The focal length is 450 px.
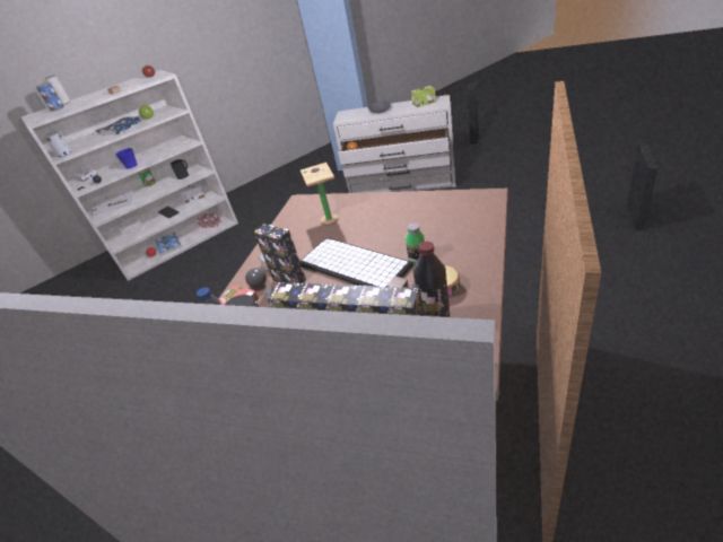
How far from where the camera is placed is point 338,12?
2.60 meters

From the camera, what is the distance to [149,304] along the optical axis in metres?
0.39

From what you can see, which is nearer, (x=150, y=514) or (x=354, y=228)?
(x=150, y=514)

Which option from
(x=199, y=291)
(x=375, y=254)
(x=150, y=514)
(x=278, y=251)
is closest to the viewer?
(x=150, y=514)

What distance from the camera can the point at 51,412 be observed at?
1.881 ft

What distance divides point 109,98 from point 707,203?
117.41 inches

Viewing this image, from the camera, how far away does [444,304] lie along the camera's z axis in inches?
38.02

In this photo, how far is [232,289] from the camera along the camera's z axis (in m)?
1.21

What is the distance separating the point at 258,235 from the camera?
45.64 inches

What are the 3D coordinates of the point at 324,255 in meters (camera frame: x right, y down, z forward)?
(-0.103, -0.043, 1.279)

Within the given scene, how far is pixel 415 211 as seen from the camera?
1.40m

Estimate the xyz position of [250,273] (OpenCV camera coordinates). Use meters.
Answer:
(-0.297, 0.008, 1.213)

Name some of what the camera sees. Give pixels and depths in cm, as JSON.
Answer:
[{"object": "box", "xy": [279, 254], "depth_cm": 115.6}, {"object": "bottle", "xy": [414, 242], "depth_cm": 114.9}, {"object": "keyboard", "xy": [355, 263], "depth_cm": 122.3}]

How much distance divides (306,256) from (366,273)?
209mm

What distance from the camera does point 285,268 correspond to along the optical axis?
3.875 feet

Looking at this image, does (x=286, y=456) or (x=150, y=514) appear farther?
(x=150, y=514)

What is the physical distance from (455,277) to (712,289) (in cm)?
137.9

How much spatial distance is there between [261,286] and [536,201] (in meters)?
1.83
